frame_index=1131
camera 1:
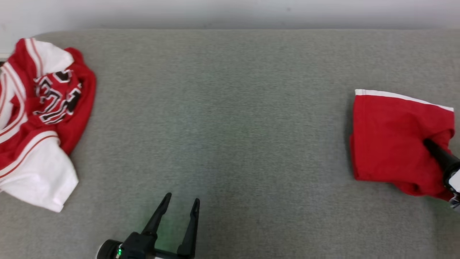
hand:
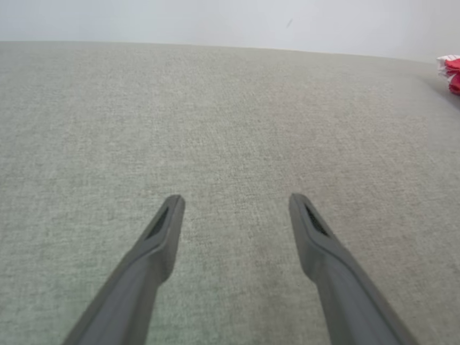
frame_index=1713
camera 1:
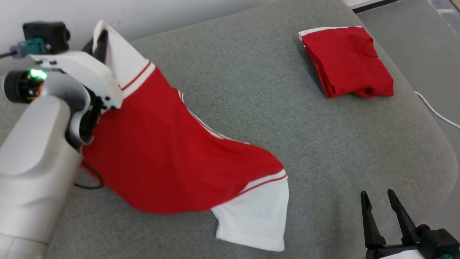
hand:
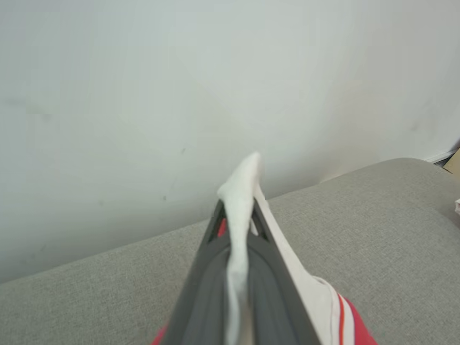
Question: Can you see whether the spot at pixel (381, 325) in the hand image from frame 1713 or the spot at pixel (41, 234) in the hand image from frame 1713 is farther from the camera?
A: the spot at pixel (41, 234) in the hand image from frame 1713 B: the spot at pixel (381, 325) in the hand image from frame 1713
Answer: A

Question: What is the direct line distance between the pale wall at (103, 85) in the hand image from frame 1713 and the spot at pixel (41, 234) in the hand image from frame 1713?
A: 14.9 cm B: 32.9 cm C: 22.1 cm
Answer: C

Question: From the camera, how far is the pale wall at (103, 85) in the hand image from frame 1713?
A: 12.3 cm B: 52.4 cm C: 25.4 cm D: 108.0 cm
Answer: C

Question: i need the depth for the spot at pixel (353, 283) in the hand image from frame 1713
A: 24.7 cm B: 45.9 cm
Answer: A

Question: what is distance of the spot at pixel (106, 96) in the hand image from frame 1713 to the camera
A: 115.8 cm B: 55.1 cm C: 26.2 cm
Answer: C

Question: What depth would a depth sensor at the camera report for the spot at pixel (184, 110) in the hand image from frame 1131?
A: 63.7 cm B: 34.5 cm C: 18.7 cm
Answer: C

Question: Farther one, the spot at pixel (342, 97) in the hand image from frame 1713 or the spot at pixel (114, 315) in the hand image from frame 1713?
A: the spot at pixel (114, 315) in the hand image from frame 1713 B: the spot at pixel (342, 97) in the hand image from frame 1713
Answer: B

